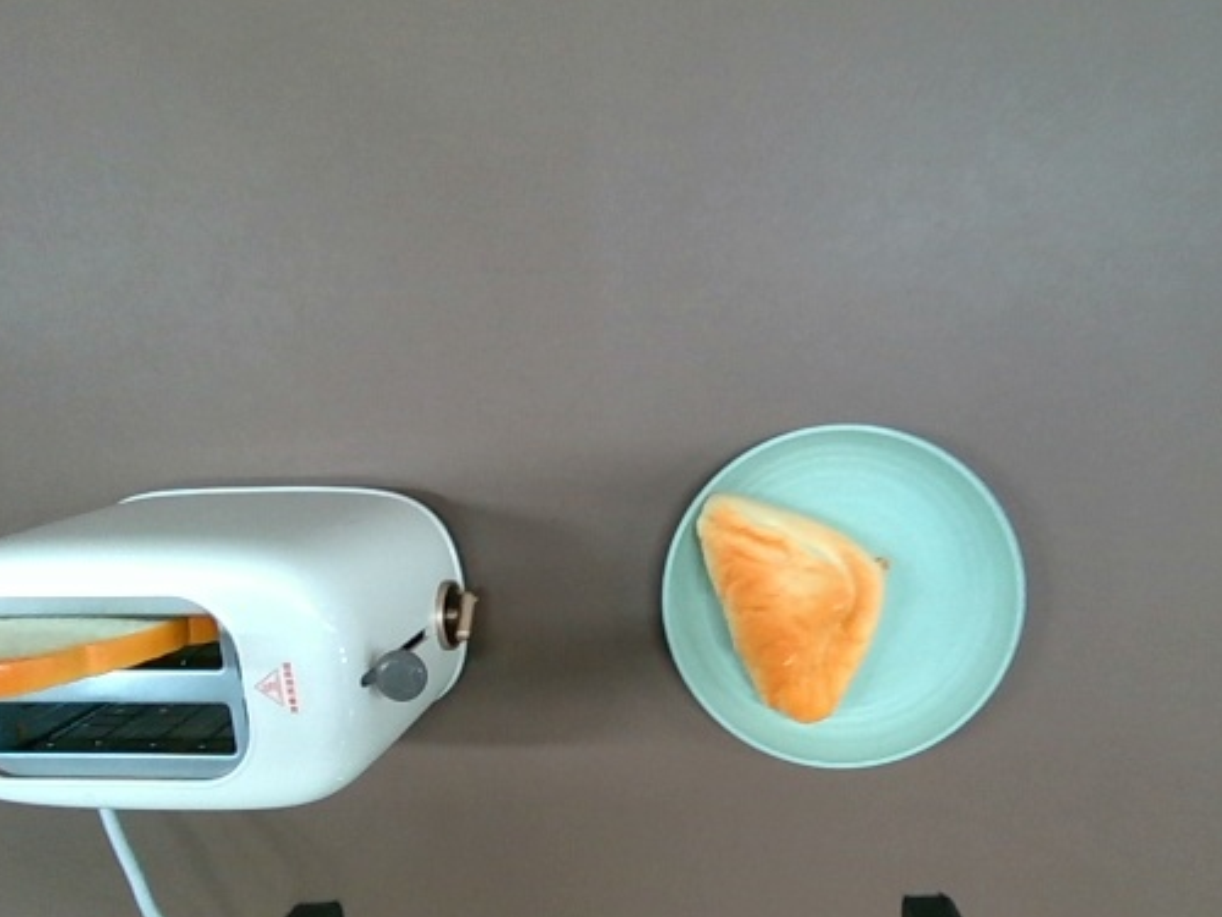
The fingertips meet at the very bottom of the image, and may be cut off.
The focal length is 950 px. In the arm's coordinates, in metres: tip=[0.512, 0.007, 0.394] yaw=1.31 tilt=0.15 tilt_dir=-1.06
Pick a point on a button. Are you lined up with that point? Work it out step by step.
Button: at (399, 673)
Going straight down, the gripper lands at: (751, 506)
Offset right in the picture ≈ -0.153 m
Offset up in the picture ≈ -0.055 m
Picture right, in the arm's axes = (cos(yaw), sin(yaw)) = (cos(1.31), sin(1.31)) = (0.258, 0.966)
Picture up, in the arm's axes = (-sin(yaw), cos(yaw)) = (-0.966, 0.258)
Move = offset right × picture right + offset up × picture up = -0.153 × (0.258, 0.966) + (-0.055) × (-0.966, 0.258) = (0.014, -0.162) m
Target = tip + move = (0.512, 0.007) + (0.014, -0.162) = (0.526, -0.155) m
Length of the move = √(0.014² + (-0.162)²) = 0.163 m
Lined up (within 0.02 m)? 0.163 ≥ 0.02, so no
